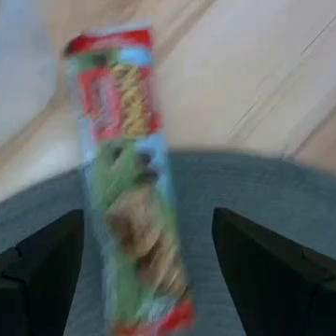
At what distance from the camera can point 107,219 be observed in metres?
0.126

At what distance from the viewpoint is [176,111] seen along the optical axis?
0.147 metres

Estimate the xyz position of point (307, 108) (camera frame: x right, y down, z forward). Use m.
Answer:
(0.066, -0.028, 0.156)

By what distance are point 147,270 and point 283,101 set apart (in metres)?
0.102

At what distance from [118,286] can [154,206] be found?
37mm

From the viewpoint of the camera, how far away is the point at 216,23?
0.149 m

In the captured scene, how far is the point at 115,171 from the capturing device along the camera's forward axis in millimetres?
125

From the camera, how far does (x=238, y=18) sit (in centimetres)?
15.1

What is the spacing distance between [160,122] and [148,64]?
0.086ft

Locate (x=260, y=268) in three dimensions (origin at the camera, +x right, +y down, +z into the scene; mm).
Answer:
(23, 25, 80)

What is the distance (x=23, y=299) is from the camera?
53 millimetres

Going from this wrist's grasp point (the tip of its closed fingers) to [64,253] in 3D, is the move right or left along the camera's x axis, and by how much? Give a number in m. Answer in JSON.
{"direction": "left", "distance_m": 0.021}

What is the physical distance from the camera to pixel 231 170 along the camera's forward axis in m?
0.150

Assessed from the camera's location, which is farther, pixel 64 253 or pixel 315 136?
pixel 315 136

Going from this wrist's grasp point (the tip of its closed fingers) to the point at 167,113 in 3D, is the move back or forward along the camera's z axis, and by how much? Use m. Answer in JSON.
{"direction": "forward", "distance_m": 0.036}

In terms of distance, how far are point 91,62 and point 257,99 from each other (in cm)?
8.0

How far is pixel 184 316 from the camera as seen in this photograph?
5.21 inches

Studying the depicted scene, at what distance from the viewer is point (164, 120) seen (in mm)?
146

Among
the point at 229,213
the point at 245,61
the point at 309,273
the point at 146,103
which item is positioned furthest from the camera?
the point at 245,61

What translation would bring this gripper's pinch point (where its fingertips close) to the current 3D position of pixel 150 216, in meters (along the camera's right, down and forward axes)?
(-0.001, 0.000, 0.017)

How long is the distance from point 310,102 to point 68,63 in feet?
0.377

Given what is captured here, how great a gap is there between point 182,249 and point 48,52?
0.114m

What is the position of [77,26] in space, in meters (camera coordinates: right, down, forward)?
(-0.044, -0.068, 0.140)

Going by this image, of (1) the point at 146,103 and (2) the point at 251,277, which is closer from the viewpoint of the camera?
(2) the point at 251,277

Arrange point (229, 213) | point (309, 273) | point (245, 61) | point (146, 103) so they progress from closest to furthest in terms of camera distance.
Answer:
1. point (309, 273)
2. point (229, 213)
3. point (146, 103)
4. point (245, 61)

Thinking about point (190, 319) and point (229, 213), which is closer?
point (229, 213)

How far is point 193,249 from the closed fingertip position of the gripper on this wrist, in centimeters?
4.5
